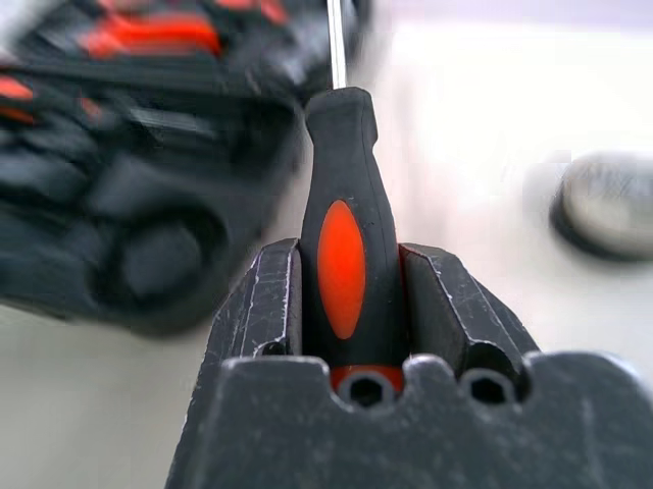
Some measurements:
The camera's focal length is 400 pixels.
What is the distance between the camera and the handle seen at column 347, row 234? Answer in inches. It's 3.4 inches away.
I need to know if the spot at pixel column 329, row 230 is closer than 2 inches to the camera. nope
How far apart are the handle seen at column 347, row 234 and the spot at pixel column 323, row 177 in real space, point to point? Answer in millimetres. 15 millimetres
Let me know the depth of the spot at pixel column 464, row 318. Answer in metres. Looks like 0.061 metres.
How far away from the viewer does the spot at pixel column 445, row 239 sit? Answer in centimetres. It's about 18.5 centimetres away.
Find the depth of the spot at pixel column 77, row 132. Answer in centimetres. Maybe 22.5 centimetres.
